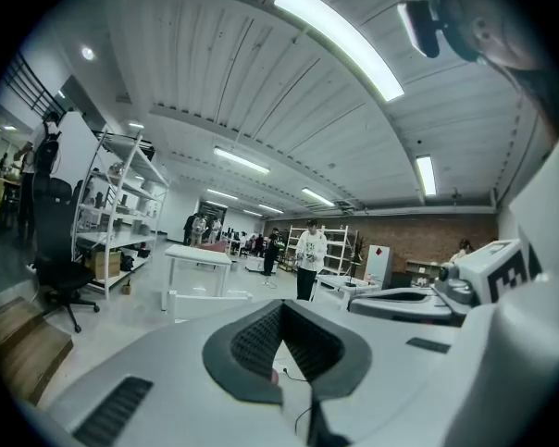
### Which object lies further away from the lens, the person @ (309, 261) or the table @ (196, 254)? Tell me briefly.
That would be the person.

### Which object lies further away from the lens, the spot at pixel (246, 159) or the spot at pixel (347, 204)? Tell me briefly.
That would be the spot at pixel (347, 204).

### Which object lies further away from the lens, the spot at pixel (220, 215) or the spot at pixel (346, 182)? Tell me briefly.
That would be the spot at pixel (220, 215).

### Which object lies further away from the lens, the spot at pixel (205, 279) or the spot at pixel (338, 217)? Tell me briefly.
That would be the spot at pixel (338, 217).

### What's the range from the camera to the spot at pixel (369, 178) in feet? Tell me briefly.
About 9.2 ft from the camera.

### Judging from the image, how far is the table @ (196, 254) from the person @ (309, 261) in feet? Tell me briefly.
About 5.6 ft.

